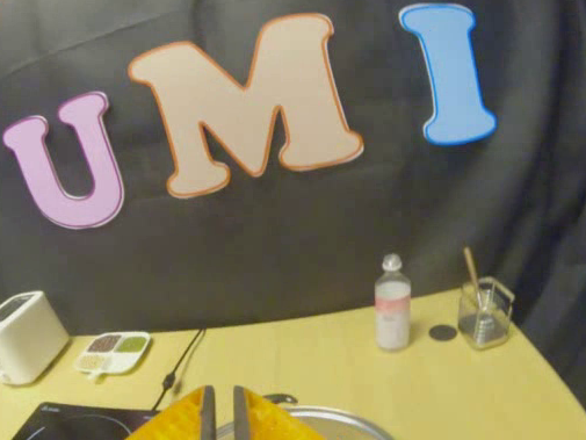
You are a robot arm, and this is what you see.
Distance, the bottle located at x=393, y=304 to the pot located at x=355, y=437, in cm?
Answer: 27.6cm
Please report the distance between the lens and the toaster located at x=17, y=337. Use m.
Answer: 0.550m
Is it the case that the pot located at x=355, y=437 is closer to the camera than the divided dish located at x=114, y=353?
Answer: yep
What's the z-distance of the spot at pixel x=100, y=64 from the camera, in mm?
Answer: 580mm
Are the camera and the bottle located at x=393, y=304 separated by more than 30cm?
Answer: yep
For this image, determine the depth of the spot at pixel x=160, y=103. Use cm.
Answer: 62.3cm
